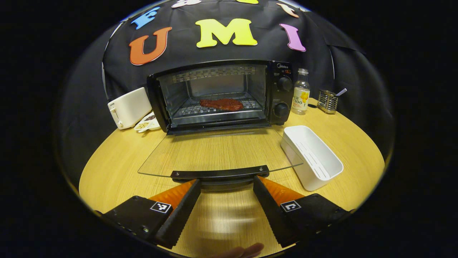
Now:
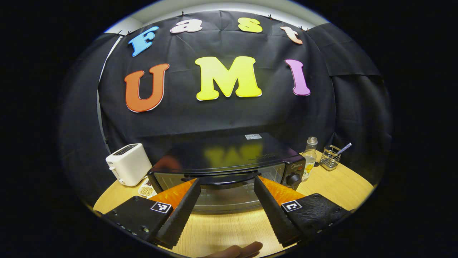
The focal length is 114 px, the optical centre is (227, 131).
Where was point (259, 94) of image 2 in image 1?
[255, 43]
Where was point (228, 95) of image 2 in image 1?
[225, 43]
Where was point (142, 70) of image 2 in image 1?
[147, 35]
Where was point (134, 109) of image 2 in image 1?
[137, 63]
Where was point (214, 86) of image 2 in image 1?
[213, 37]
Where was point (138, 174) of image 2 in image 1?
[137, 112]
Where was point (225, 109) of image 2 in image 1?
[223, 53]
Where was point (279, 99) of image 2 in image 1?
[274, 49]
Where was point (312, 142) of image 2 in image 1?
[303, 71]
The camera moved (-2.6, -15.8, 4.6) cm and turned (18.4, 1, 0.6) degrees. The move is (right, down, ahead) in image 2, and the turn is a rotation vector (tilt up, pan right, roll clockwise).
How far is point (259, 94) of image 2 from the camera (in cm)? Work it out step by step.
In image 1: (255, 43)
Lens distortion: too large to triangulate
Estimated depth ≈ 52.9 cm
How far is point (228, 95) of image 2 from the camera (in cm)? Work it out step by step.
In image 1: (225, 43)
Lens distortion: too large to triangulate
Estimated depth ≈ 51.9 cm
